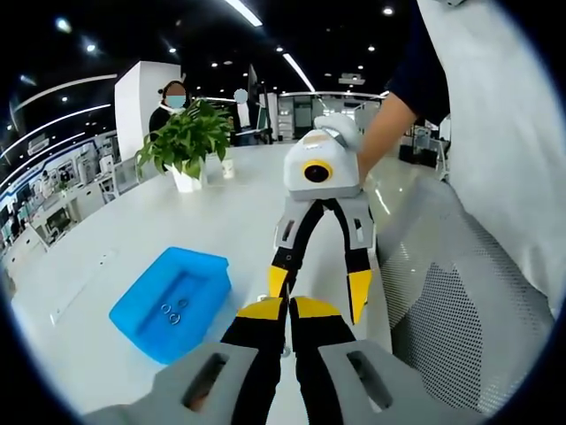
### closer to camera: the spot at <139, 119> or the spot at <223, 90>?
the spot at <139, 119>

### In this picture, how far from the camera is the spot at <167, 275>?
0.247 m

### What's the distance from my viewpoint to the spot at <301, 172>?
0.168 m

